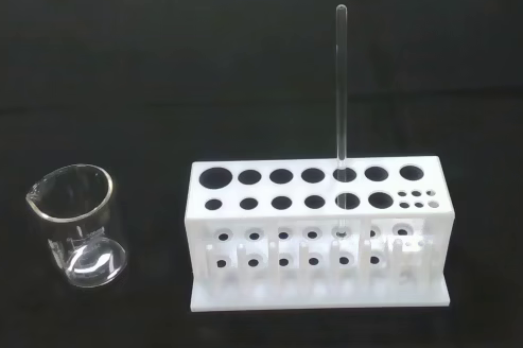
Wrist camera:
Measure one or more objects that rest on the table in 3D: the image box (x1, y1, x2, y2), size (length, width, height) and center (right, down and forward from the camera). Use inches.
1. white test tube rack: [185, 156, 454, 311]; [8.9, 3.9, 3.6]; [2.0, 2.1, 23.2] in
2. clear glass beaker: [25, 164, 127, 288]; [2.7, 2.6, 3.8]; [-6.3, 2.0, 23.7] in

